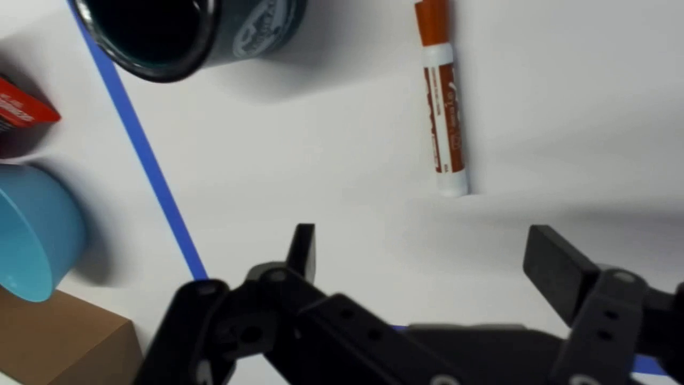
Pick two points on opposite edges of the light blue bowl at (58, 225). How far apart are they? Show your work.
Physical size ≈ 15.1 cm
Edges: (43, 170), (43, 301)
Size in the image = 301 − 170 = 131 px
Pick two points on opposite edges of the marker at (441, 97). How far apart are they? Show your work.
Physical size ≈ 1.7 cm
Edges: (427, 99), (456, 96)
Size in the image = √((456 − 427)² + (99 − 96)²) = 29 px
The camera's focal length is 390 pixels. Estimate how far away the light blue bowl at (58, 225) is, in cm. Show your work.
Depth = focal length × physical size ÷ size in the image = 390 × 15.1 ÷ 131 = 45.0 cm
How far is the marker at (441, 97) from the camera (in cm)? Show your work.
Depth = focal length × physical size ÷ size in the image = 390 × 1.7 ÷ 29 = 22.9 cm
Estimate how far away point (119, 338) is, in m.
0.52
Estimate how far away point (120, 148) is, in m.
0.40
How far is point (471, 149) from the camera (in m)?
0.26
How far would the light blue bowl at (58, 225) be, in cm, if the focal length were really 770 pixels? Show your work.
Depth = focal length × physical size ÷ size in the image = 770 × 15.1 ÷ 131 = 88.8 cm
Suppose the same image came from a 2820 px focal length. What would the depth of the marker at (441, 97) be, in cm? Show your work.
Depth = focal length × physical size ÷ size in the image = 2820 × 1.7 ÷ 29 = 165.3 cm
